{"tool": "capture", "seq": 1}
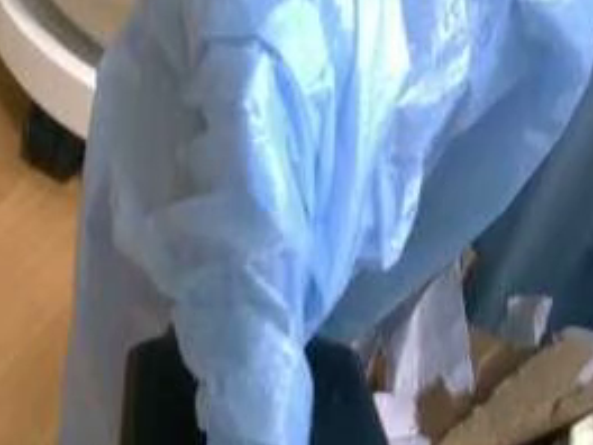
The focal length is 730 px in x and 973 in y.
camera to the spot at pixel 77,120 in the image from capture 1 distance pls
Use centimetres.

56.1

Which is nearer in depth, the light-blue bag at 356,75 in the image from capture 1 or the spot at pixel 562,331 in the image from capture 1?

light-blue bag at 356,75 in the image from capture 1

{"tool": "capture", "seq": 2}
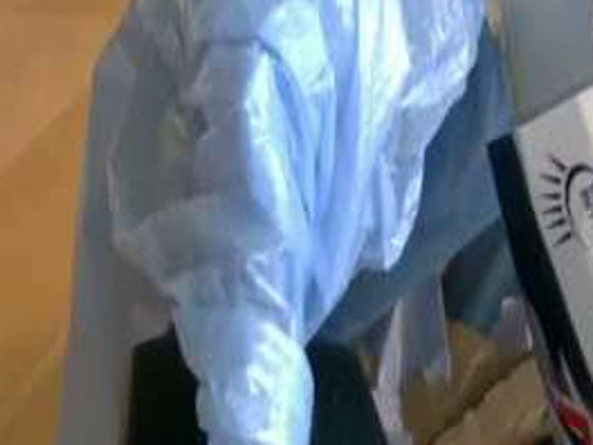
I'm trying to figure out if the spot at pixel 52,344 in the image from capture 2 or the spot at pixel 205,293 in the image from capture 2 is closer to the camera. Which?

spot at pixel 205,293 in the image from capture 2

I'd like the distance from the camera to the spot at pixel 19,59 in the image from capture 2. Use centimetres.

72.3

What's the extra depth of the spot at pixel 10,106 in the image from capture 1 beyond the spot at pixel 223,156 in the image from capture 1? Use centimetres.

57.4

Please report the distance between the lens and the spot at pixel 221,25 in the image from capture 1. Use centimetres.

9.2

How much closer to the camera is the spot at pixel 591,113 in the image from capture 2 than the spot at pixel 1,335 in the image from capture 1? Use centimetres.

41.1

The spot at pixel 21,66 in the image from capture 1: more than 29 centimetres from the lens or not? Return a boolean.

true

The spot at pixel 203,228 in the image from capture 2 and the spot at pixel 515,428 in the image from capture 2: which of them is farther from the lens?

spot at pixel 515,428 in the image from capture 2

